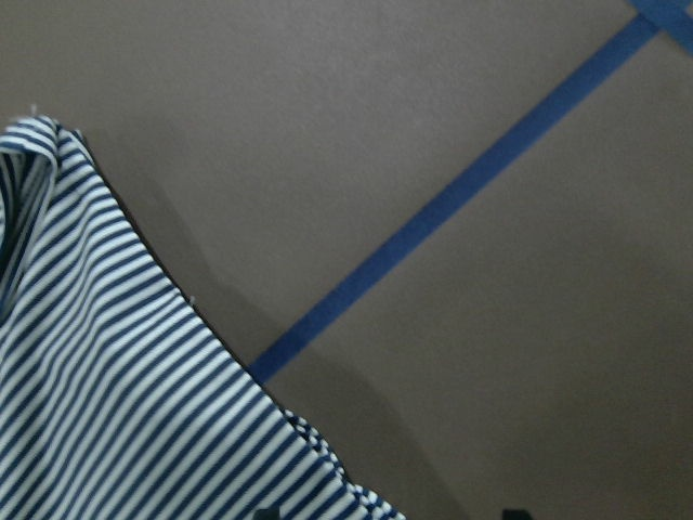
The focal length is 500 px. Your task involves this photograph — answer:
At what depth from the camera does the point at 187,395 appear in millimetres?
183

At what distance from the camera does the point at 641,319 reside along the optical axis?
171 mm

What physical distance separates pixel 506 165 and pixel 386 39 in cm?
7.2

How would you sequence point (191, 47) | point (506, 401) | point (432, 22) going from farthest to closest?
point (191, 47) → point (432, 22) → point (506, 401)

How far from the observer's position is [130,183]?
229 mm

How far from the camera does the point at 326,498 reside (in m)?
0.175

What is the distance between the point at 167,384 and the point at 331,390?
6.2 centimetres

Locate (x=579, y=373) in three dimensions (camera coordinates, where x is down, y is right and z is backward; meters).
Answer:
(0.040, 0.081, -0.174)

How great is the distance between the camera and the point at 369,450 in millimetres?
190

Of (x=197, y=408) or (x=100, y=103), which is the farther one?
(x=100, y=103)

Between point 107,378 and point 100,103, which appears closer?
point 107,378

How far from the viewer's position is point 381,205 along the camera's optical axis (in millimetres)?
198

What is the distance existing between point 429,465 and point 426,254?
7.8 centimetres

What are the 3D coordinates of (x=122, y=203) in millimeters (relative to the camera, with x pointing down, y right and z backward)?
(-25, -103, -228)

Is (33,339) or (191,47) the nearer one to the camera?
(33,339)

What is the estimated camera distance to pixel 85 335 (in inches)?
7.74

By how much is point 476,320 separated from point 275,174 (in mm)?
101

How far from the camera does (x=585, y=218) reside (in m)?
0.178

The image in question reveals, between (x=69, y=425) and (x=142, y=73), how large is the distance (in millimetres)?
156

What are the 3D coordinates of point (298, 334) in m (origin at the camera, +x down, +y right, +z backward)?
(0.031, -0.020, -0.202)

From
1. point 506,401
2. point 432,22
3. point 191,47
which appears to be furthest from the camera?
point 191,47

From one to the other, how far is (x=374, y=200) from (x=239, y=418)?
9.6cm

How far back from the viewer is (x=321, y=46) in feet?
0.694
